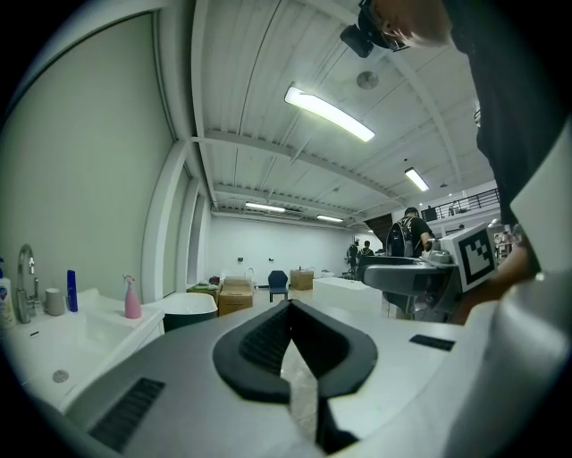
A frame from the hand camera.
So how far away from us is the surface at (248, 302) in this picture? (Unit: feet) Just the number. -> 6.6
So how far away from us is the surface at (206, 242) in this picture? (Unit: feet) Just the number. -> 12.1
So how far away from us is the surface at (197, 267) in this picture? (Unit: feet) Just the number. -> 8.7
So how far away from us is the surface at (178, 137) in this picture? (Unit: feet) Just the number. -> 4.3
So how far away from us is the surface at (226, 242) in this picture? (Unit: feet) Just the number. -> 14.3
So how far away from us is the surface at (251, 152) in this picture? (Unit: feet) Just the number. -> 7.2
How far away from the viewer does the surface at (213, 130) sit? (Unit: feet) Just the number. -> 5.3
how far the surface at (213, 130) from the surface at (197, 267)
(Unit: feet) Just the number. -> 9.0
